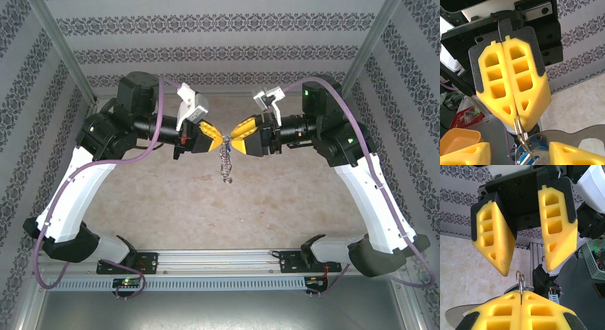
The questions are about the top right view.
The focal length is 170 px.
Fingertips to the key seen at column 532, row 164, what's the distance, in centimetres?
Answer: 3.2 cm.
